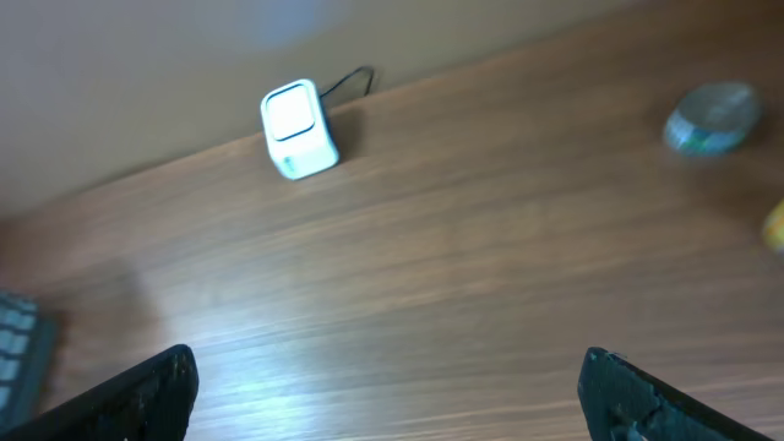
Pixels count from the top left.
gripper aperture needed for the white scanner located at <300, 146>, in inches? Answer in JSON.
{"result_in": 3.7}
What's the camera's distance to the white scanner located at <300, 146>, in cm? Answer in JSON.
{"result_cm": 57.2}
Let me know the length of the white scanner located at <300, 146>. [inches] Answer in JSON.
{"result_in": 5.5}
